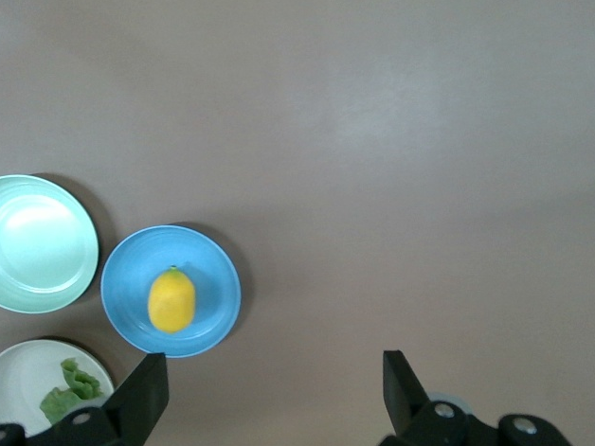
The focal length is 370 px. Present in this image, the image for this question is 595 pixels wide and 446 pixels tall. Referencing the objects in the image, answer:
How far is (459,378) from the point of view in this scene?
0.568 meters

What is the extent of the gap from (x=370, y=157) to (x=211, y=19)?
11.19 inches

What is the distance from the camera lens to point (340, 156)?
51.5 cm

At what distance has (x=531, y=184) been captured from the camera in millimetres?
520

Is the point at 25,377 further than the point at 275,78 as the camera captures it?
Yes

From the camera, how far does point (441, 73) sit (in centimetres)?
49.7

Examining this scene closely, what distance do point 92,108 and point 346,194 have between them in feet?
1.222

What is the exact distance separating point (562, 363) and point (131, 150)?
72.4 centimetres

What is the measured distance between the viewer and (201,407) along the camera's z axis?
577 mm

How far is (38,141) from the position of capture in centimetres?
51.1

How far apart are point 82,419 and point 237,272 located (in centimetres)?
44.1

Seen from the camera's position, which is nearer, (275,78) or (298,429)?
(275,78)

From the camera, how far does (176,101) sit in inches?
19.84

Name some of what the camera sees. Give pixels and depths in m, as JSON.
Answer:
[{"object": "blue plate", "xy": [123, 278], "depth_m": 0.527}, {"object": "lemon", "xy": [171, 299], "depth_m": 0.483}]

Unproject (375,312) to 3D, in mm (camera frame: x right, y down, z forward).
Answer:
(118, 136, 551)

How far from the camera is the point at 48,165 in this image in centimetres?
51.6

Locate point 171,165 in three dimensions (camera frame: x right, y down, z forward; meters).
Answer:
(-0.178, -0.081, 0.517)
